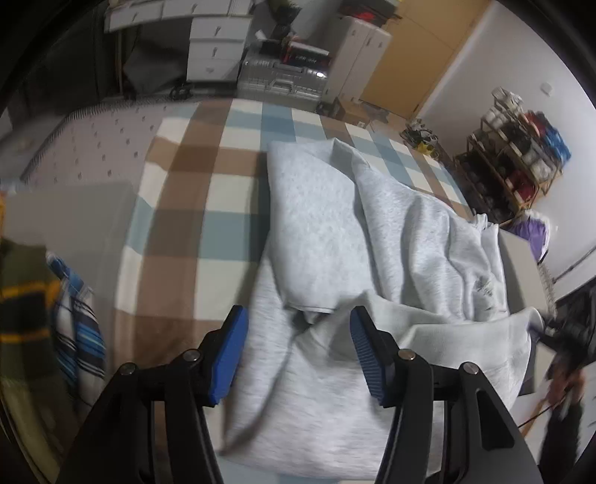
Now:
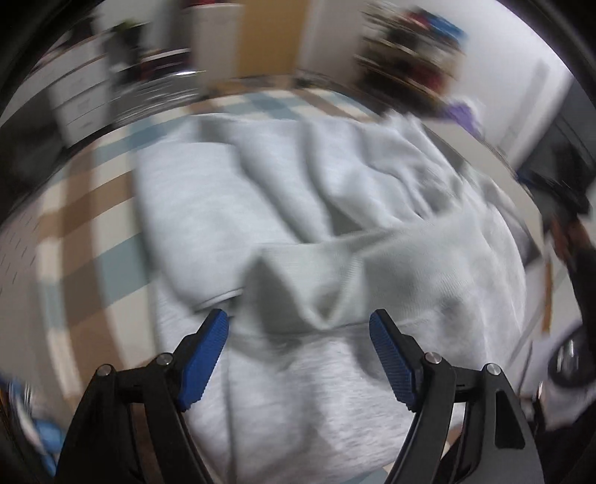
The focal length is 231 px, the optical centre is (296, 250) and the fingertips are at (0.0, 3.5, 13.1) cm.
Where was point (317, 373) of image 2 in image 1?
[345, 391]
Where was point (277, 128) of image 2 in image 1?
[396, 190]
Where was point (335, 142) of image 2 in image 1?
[432, 226]
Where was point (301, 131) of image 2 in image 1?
[412, 201]
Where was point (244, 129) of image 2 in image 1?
[372, 173]
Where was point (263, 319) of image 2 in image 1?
[334, 337]
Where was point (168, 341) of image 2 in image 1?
[257, 320]
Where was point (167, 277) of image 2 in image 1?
[277, 270]
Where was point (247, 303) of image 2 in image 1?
[330, 322]
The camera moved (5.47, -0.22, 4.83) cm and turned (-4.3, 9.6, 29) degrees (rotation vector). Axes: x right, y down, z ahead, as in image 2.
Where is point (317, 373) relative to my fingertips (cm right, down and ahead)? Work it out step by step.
Match in image 1: (345, 391)
Lens distortion: too large to triangulate
Estimated depth ≈ 14.9 cm
Right of the camera ≈ 1.5 cm
Down from the camera ≈ 8.8 cm
Offset = (right, down, depth) - fingertips = (1.5, 8.8, 14.9) - (0.0, 3.5, 13.1) = (1.5, 5.3, 1.8) cm
Between the fingers? no
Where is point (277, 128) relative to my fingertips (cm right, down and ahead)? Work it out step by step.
Match in image 1: (396, 190)
Lens distortion: too large to triangulate
Estimated depth ≈ 28.1 cm
Right of the camera ≈ -2.6 cm
Down from the camera ≈ -16.6 cm
Offset = (right, down, depth) - fingertips = (-2.6, -16.6, 28.1) - (0.0, 3.5, 13.1) = (-2.6, -20.1, 15.0) cm
Between the fingers? no
